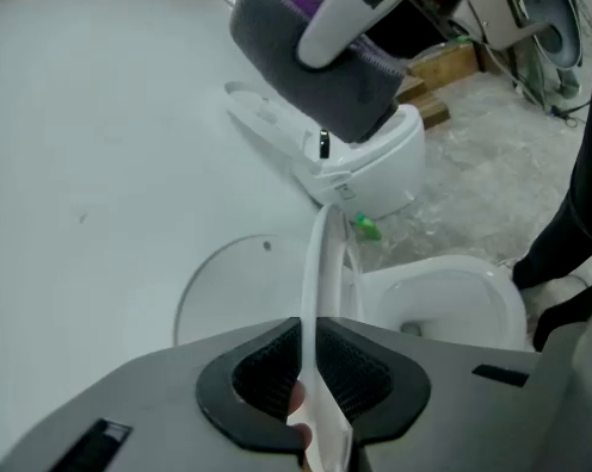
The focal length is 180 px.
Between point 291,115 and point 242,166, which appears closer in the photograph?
point 242,166

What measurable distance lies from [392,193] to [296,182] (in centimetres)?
48.2

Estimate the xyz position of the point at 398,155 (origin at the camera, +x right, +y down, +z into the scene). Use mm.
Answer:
(416, -330, 635)

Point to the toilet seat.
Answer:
(322, 273)

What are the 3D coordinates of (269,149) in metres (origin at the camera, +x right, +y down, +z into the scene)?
(-0.134, -0.423, 0.824)

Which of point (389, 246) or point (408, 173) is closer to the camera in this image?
point (408, 173)

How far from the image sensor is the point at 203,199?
0.49 m

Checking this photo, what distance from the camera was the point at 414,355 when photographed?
58 mm

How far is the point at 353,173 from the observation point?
71.2 cm

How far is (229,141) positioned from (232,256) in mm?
578

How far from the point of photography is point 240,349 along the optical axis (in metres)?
0.07

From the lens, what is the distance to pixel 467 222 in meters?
0.63

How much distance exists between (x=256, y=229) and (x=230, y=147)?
0.34 m

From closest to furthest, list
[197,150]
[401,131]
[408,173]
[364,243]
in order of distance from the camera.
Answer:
[197,150] → [401,131] → [408,173] → [364,243]

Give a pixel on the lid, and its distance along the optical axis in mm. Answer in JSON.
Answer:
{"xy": [222, 302], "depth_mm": 231}

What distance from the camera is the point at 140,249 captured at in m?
0.33

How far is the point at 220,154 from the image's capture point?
586 mm

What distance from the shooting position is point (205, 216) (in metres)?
0.49

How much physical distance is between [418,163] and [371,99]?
829mm
